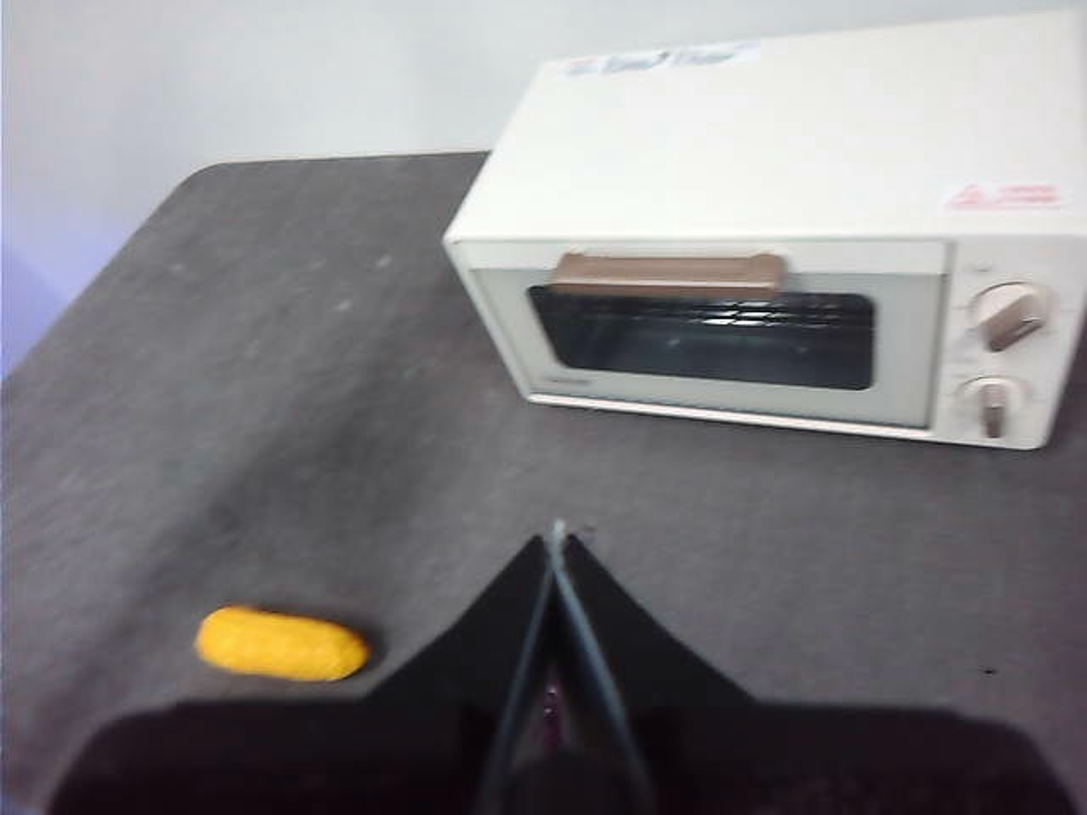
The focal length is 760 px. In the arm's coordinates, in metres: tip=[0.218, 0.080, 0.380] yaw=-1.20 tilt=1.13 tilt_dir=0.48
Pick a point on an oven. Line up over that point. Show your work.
Oven: pixel (773, 230)
Where the gripper would land: below the image
Offset right in the image ~ 0.087 m
Offset up in the image ~ 0.278 m
Image right, in the arm's axes = (cos(yaw), sin(yaw)) = (cos(-1.20), sin(-1.20)) = (0.362, -0.932)
Image up, in the arm's axes = (-sin(yaw), cos(yaw)) = (0.932, 0.362)
Move = offset right * image right + offset up * image up = 0.087 * (0.362, -0.932) + 0.278 * (0.932, 0.362) = (0.291, 0.020) m
Goal = tip + move = (0.218, 0.080) + (0.291, 0.020) = (0.509, 0.100) m
Distance to move = sqrt(0.291**2 + 0.020**2) = 0.292 m
Lined up before moving (within 0.02 m)? 0.292 >= 0.02, so no
